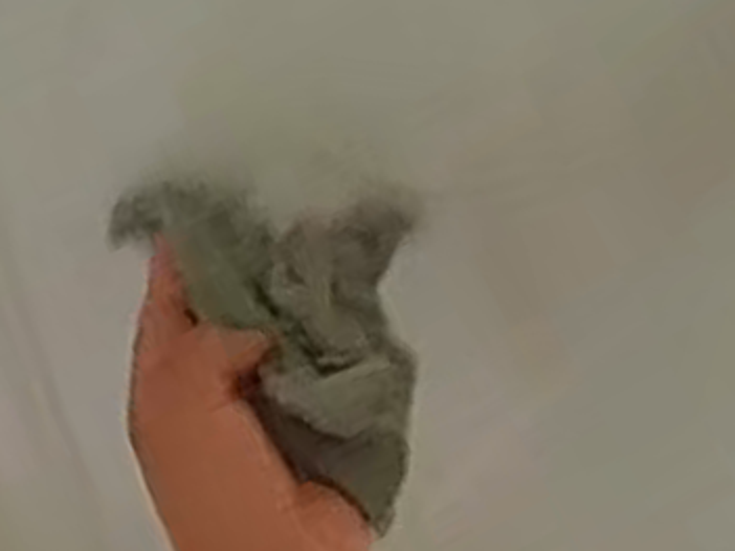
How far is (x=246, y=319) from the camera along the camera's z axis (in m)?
0.556

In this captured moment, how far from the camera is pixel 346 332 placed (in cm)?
55.2

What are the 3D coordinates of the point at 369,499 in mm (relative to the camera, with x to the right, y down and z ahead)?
(1, 74, 525)

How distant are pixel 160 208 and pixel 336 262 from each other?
75 millimetres

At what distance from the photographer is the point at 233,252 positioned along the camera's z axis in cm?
57.3

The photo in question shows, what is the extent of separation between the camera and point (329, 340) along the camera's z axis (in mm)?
543

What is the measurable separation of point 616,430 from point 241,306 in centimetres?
43.4

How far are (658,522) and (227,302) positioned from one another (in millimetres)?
617

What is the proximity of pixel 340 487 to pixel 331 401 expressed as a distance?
0.034 meters

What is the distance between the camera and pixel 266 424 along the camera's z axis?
1.689 ft

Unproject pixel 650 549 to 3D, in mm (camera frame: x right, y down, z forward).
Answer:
(205, 199, 1143)

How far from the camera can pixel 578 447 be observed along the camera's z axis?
3.174 ft

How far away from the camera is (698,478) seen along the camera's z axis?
1010 mm

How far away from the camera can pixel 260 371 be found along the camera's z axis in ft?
1.767

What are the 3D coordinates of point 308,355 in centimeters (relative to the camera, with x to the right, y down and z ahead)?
(-2.0, 2.7, 53.9)

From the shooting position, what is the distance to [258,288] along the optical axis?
555mm
